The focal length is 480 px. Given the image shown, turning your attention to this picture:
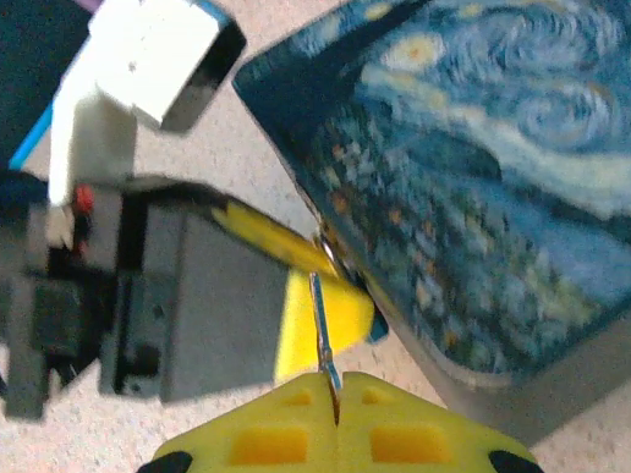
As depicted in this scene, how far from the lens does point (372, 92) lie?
0.19 metres

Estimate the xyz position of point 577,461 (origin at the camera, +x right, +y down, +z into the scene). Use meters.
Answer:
(0.094, 0.081, 0.170)

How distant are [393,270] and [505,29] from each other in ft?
0.34

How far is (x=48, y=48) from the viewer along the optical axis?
653mm

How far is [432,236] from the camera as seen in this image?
145 millimetres

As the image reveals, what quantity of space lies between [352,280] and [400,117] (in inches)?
2.46

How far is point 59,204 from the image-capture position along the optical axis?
142 millimetres

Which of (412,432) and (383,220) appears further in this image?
(383,220)

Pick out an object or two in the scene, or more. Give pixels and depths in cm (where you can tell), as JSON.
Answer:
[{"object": "key", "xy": [322, 328]}, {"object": "tin", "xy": [526, 169], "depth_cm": 14.4}]

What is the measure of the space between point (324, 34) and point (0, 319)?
0.554 feet

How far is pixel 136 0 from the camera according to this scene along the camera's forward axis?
0.14 meters

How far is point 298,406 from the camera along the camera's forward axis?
0.258 feet

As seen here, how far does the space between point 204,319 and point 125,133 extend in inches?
2.80

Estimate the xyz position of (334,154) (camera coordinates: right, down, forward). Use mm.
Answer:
(7, -30, 176)

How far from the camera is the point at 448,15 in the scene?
190 millimetres

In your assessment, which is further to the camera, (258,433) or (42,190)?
(42,190)

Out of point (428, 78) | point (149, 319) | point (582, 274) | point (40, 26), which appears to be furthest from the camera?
point (40, 26)

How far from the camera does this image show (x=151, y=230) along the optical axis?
5.65 inches
